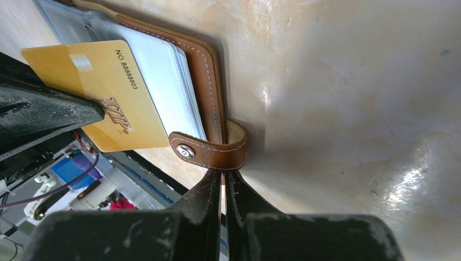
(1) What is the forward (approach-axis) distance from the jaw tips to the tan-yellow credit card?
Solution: 2.5 centimeters
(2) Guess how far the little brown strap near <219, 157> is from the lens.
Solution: 11.2 centimeters
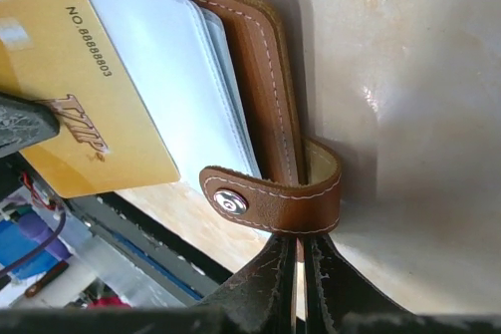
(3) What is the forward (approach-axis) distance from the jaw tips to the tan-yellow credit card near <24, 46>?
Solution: 3.4 centimeters
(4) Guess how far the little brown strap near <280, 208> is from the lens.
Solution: 11.4 centimeters
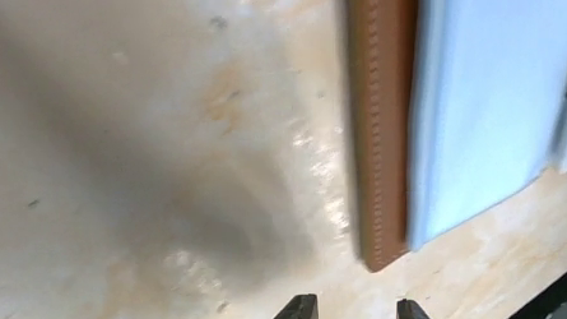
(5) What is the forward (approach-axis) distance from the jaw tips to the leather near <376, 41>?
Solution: 2.8 centimeters
